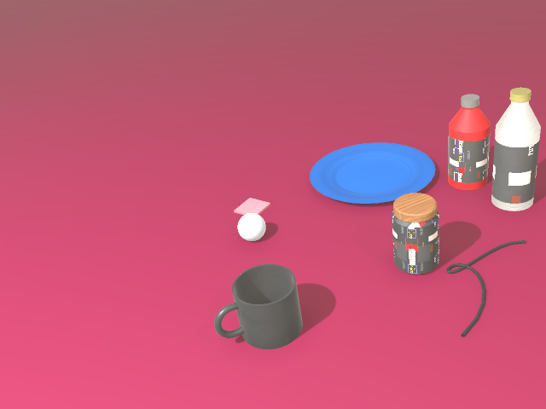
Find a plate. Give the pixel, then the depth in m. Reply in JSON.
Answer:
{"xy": [372, 172], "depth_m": 1.170}

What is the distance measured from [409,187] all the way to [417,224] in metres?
0.257

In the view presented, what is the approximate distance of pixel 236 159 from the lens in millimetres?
1311

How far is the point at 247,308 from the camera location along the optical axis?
0.777 meters

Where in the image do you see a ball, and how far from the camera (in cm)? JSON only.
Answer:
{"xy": [252, 227], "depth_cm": 100.3}

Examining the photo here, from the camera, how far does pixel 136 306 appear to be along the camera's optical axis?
927mm

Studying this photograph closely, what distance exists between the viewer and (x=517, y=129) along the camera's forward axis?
0.927 meters

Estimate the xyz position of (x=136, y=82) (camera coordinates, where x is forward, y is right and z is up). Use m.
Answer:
(1.876, -0.433, 0.387)

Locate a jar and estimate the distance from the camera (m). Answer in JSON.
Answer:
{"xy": [415, 233], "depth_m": 0.850}

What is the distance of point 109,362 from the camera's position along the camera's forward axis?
830 mm

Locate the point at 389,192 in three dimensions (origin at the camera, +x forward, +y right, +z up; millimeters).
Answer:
(1086, 213, 21)

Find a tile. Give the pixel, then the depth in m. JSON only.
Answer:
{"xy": [252, 206], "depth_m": 1.124}

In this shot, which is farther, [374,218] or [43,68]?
[43,68]

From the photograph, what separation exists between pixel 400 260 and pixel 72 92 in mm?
1359

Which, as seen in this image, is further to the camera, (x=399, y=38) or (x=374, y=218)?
(x=399, y=38)

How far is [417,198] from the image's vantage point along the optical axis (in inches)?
34.36

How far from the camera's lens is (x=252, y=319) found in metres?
0.786

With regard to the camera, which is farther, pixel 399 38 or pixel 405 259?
pixel 399 38

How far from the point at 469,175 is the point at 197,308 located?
0.534 meters

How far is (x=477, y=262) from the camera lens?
90.1 cm

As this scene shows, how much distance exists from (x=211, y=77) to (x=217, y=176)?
0.645 meters
